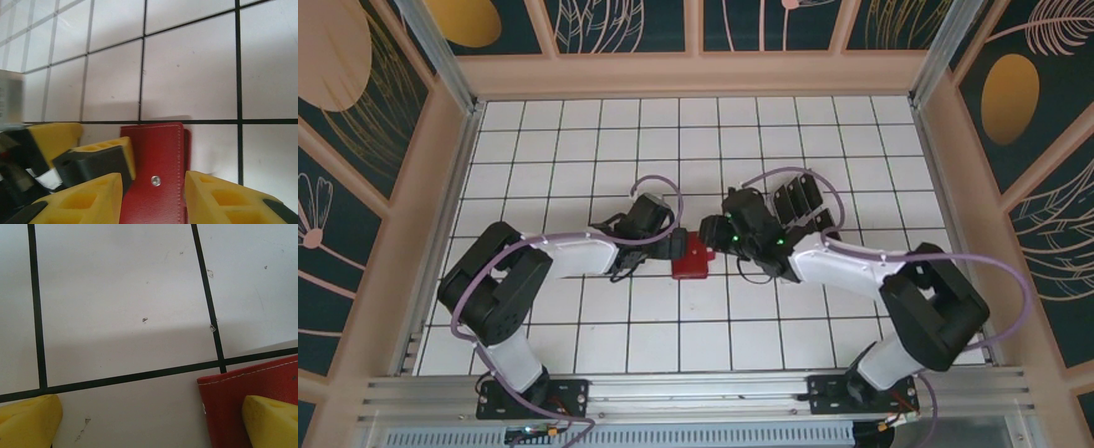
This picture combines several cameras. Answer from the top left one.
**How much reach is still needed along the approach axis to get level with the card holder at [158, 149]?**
6.7 cm

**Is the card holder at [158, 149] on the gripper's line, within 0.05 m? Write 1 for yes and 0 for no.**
1

